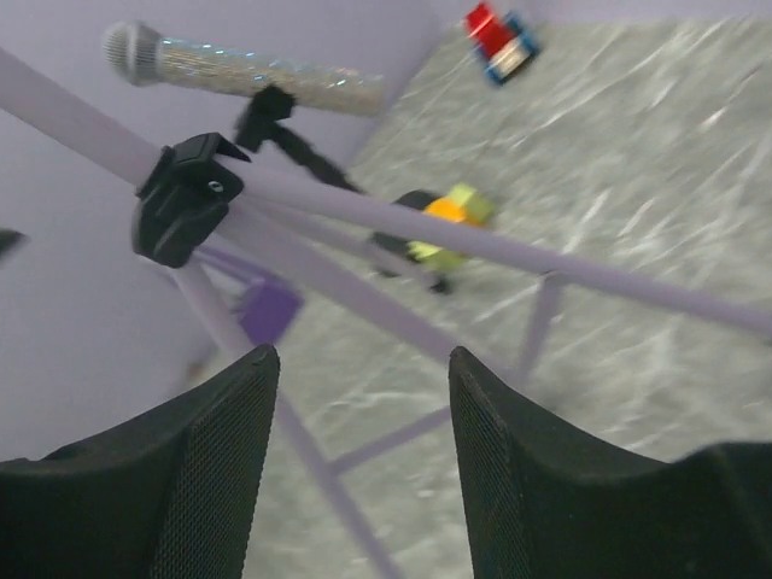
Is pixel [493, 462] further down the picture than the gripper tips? Yes.
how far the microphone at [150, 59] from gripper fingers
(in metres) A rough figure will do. 0.38 m.
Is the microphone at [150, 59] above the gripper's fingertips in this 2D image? Yes.
